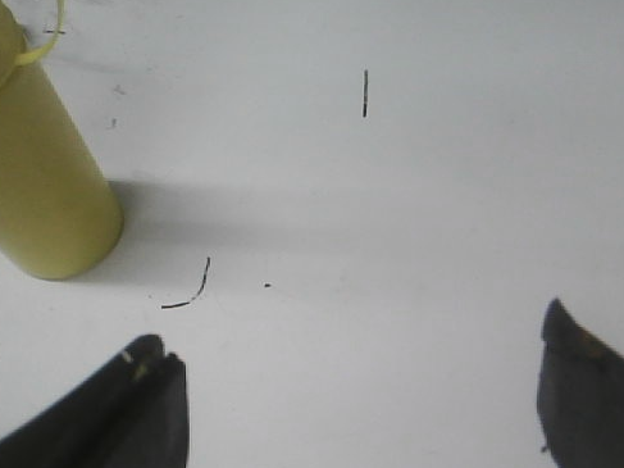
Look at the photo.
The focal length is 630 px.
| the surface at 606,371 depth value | 91 millimeters |
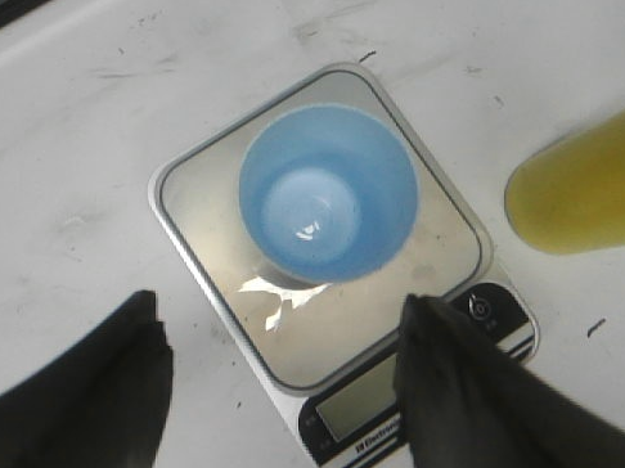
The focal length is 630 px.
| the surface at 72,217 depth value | 360 millimeters |
